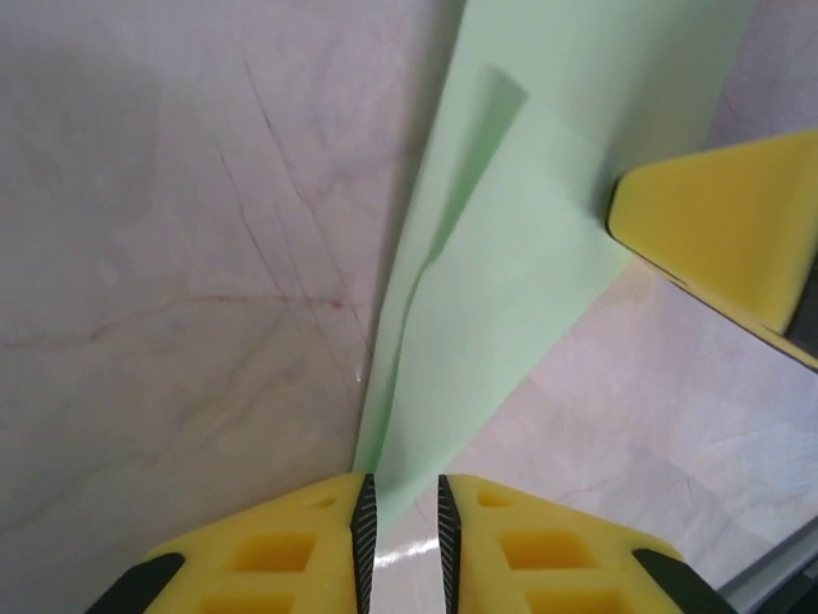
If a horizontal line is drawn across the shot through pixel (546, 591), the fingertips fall above it.
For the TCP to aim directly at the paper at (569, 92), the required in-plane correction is 0.034 m to the right and 0.067 m up.
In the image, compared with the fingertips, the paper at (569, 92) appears higher.
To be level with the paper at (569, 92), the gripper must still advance 0.044 m.
